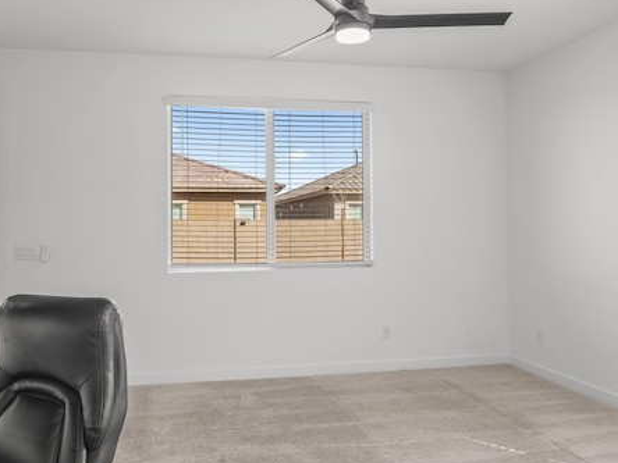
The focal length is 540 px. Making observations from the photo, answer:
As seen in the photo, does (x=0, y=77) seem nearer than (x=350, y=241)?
Yes

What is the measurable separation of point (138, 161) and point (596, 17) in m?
3.46

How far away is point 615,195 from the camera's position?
3.93 metres

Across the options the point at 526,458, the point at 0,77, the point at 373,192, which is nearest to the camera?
the point at 526,458

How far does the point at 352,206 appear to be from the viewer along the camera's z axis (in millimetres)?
4854

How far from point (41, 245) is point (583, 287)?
13.6 ft

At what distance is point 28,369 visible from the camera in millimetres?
1569

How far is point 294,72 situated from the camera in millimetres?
4615

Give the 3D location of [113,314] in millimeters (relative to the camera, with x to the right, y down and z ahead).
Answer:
(-558, 238, 1513)

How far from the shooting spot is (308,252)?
15.6ft

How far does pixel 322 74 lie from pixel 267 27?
1023mm

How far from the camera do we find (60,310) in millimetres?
1550

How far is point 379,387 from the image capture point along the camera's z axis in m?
4.32

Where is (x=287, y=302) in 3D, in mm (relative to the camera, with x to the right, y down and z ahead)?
(-189, 602, 4607)

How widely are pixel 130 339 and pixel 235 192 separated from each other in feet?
4.87

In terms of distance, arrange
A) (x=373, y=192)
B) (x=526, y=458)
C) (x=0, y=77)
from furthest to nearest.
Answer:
(x=373, y=192) > (x=0, y=77) > (x=526, y=458)

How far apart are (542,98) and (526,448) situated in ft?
9.29

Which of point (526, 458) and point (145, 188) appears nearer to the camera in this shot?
point (526, 458)

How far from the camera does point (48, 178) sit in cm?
410

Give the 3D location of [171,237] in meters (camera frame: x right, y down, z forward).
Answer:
(-1.15, 0.05, 4.45)

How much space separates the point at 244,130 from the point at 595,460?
3346 millimetres

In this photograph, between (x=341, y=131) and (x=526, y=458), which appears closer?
(x=526, y=458)

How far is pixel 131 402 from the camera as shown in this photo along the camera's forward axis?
12.6ft
